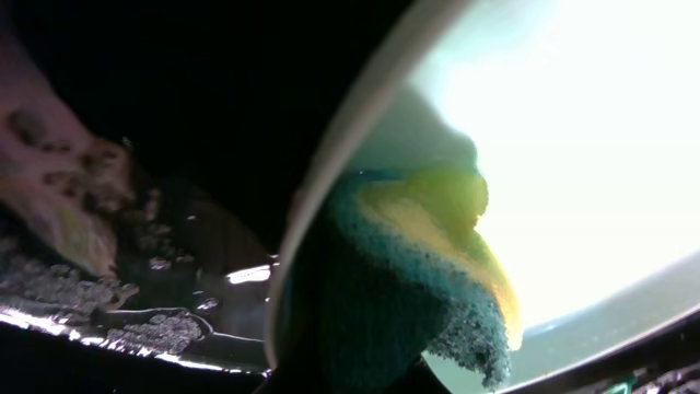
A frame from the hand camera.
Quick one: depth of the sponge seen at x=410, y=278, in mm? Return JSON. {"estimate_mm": 66}
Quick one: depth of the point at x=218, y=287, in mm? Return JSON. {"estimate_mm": 91}
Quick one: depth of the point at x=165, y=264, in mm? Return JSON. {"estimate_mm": 81}
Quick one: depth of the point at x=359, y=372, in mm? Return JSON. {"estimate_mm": 65}
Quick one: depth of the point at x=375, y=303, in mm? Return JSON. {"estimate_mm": 66}
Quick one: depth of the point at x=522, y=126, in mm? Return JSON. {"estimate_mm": 87}
